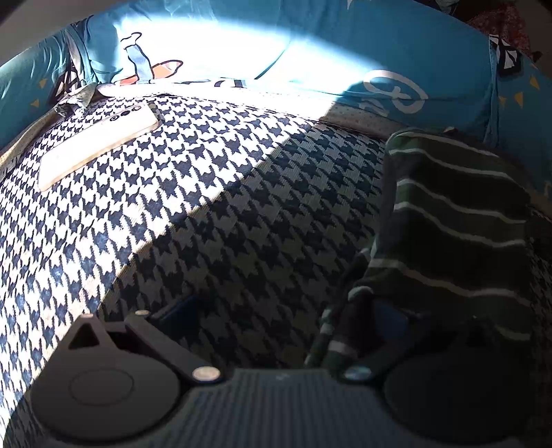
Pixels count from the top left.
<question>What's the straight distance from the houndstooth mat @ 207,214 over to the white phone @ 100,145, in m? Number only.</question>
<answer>0.175</answer>
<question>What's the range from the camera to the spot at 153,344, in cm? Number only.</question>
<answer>7.1</answer>
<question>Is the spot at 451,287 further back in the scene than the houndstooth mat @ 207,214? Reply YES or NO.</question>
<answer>NO.</answer>
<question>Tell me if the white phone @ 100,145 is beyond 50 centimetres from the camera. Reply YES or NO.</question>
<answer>NO.</answer>
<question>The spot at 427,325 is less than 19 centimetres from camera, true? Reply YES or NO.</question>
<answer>YES.</answer>
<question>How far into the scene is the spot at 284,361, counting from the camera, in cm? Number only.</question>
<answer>13.5</answer>
